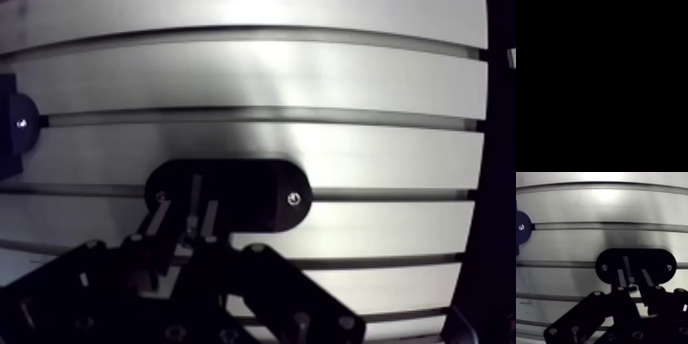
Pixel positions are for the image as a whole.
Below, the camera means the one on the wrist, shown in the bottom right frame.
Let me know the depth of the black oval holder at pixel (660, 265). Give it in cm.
The camera is 20.6 cm from the black oval holder at pixel (660, 265).
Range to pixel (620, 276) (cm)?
The depth is 16.1 cm.
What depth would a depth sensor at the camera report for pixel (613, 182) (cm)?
It's 20.4 cm away.
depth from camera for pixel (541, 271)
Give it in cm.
That's 22.7 cm.
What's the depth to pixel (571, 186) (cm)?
20.6 cm.
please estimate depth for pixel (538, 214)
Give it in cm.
About 20.8 cm from the camera.
